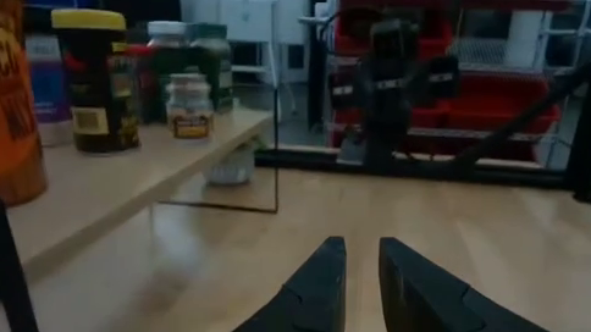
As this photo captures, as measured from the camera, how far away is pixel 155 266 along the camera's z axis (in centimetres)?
44.3

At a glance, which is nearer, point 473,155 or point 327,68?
point 473,155

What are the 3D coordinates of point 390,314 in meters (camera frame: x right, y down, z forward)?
(0.022, 0.035, 0.089)

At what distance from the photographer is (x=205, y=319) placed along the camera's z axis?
14.09 inches

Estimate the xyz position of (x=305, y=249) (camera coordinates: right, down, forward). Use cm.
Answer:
(1.3, 10.2, 47.7)

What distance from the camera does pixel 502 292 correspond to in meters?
0.391

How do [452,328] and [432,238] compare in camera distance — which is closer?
[452,328]

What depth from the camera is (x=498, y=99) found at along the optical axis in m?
2.080

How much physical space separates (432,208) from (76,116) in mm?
485

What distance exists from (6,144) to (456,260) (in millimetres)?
431

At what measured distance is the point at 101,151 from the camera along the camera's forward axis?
1.065ft

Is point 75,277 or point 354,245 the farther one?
point 354,245

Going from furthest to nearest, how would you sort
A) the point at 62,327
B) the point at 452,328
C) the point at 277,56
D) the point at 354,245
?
the point at 277,56
the point at 354,245
the point at 62,327
the point at 452,328

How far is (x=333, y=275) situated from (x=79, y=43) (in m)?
0.296

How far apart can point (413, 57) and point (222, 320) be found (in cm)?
44.4

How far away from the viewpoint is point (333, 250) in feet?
0.305

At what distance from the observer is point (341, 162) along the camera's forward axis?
2.485 feet

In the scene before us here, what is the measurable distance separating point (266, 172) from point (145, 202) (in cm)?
49.7

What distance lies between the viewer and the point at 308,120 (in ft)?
16.206

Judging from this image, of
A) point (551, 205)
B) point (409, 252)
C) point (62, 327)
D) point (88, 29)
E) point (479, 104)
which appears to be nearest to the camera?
point (409, 252)

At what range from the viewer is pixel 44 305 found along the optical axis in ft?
1.241

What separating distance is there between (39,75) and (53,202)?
148 mm

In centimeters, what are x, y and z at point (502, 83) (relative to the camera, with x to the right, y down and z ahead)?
(112.2, -44.8, 207.2)
